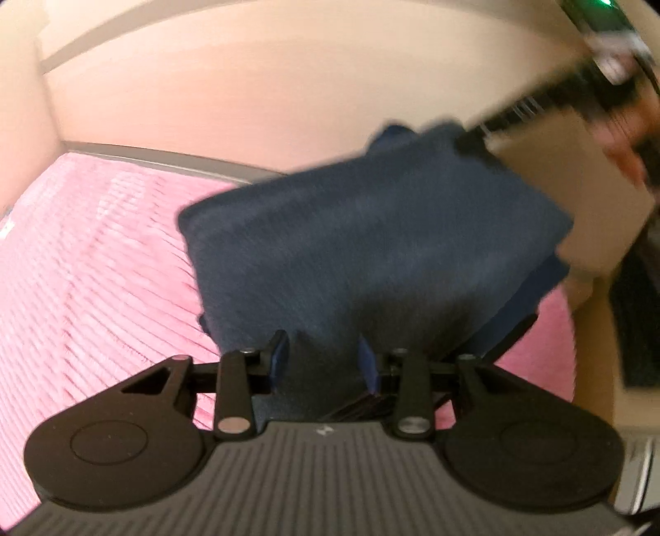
(1) Which is closer to where the photo was taken from, point (265, 36) or point (224, 107)?
Solution: point (265, 36)
(2) Tell me the depth offset from point (441, 34) to point (200, 341).
Solution: 10.8 centimetres
(3) What's the depth to point (177, 452)?
Solution: 4.8 centimetres
(4) Let me know the depth of point (543, 185).
Solution: 35.5 centimetres
